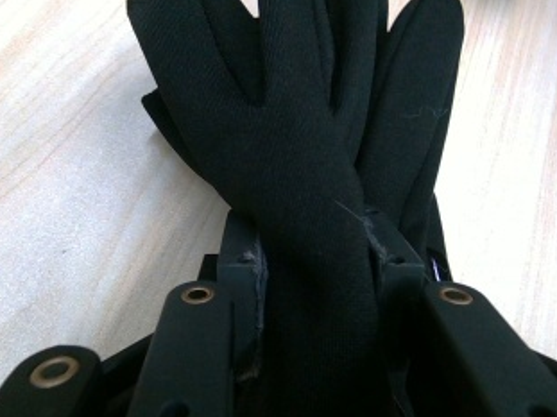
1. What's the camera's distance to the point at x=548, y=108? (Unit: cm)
Approx. 16.3 cm
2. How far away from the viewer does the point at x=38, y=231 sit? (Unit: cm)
Approx. 10.5 cm
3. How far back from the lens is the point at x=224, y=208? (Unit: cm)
Approx. 11.9 cm
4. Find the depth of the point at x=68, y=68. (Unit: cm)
Approx. 12.0 cm
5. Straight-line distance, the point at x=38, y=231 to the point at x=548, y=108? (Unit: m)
Approx. 0.193 m
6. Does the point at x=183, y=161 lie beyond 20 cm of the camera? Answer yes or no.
No
